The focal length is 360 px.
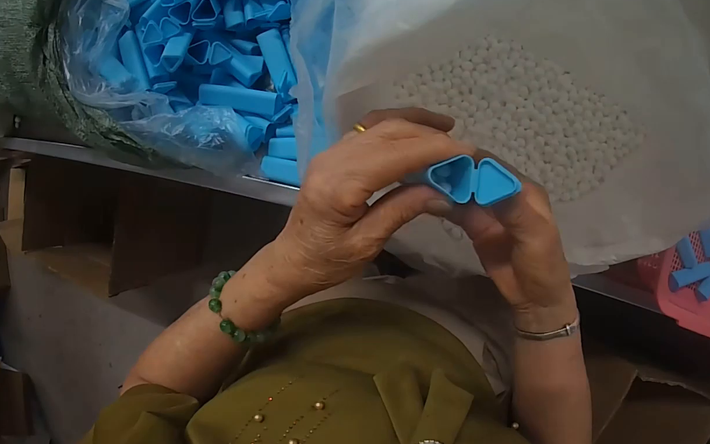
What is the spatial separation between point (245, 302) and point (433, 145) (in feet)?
0.50

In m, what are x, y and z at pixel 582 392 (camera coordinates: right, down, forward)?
(0.189, 0.137, 0.229)

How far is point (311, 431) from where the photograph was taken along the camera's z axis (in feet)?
0.59

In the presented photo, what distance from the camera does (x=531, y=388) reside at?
24.4 cm

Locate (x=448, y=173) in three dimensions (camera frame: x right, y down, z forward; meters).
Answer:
(0.056, -0.031, 0.213)

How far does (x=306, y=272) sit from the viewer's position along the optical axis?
0.20 metres

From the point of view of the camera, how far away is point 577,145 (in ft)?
1.00

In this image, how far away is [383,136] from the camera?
0.19 meters

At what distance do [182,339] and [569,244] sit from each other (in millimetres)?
354

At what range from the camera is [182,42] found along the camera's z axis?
0.940 ft

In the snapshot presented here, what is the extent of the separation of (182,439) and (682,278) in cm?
55.8

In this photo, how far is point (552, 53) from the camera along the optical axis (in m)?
0.29

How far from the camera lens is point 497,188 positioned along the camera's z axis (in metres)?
0.17

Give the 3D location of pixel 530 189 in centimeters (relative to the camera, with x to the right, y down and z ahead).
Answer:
(11.1, -2.3, 21.0)

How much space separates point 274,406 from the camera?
0.20 meters

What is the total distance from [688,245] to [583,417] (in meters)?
0.30
